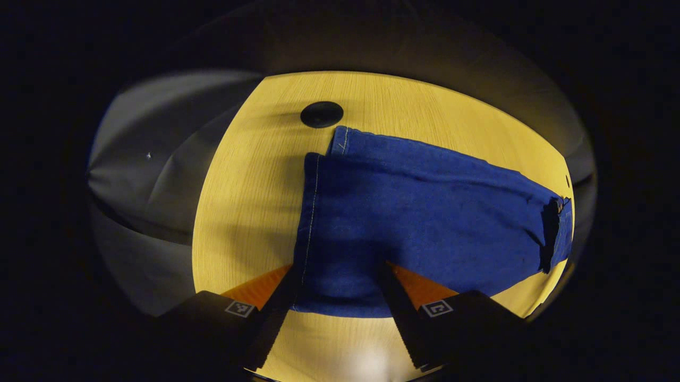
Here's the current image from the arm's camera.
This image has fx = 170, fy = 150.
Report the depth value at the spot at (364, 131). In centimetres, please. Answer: The camera is 18.9 cm from the spot at (364, 131).
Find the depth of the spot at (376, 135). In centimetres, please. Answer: I'd say 18.2 cm.
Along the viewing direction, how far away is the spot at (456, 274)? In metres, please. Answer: Roughly 0.129 m from the viewpoint.
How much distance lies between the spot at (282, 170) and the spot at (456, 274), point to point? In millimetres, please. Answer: roughly 221 mm
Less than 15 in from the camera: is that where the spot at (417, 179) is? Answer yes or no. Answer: yes
